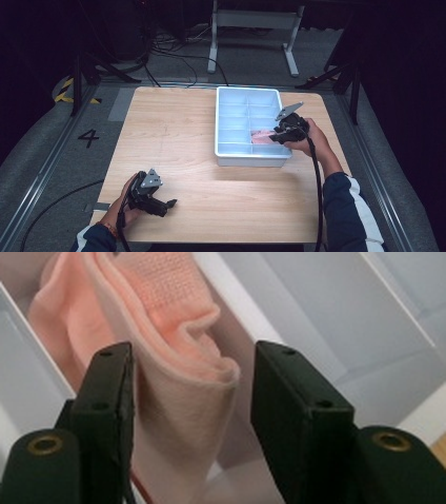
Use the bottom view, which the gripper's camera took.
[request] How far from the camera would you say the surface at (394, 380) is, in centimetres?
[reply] Roughly 16.2 cm from the viewpoint.
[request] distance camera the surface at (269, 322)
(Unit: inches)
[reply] Its depth is about 7.8 in.
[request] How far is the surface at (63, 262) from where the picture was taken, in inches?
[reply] Roughly 4.8 in from the viewpoint.
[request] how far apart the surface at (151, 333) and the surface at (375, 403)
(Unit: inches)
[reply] 3.6 in
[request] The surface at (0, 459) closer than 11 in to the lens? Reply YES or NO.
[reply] YES
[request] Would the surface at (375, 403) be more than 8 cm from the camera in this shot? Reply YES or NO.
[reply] YES
